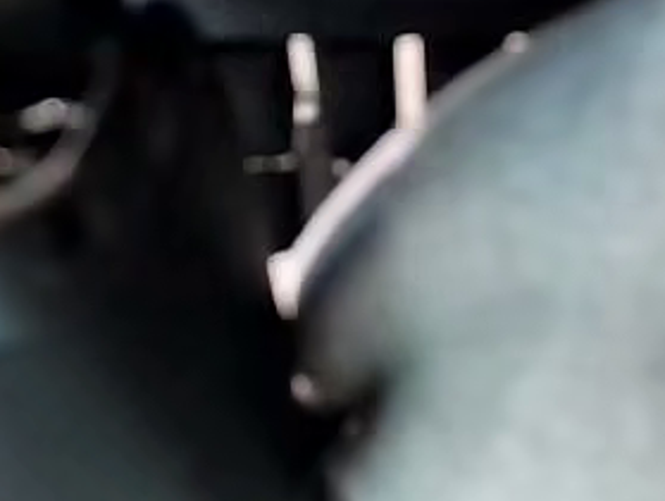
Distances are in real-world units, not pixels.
(1) How much is the distance from the spot at pixel (322,449) to the spot at pixel (408,239)?
Solution: Close to 1 inch.
(2) How far does the spot at pixel (322,449) lie from the point of view of this shot?
Solution: About 3 inches from the camera.
(3) How far into the scene is the spot at pixel (470,22), counting from the camera?
Solution: Estimated at 2 inches.
(4) camera to the spot at pixel (604,130) distance pls
Solution: Close to 2 inches.
(5) What is the distance between the camera and the spot at pixel (308,263)?
Solution: Looks like 3 inches.
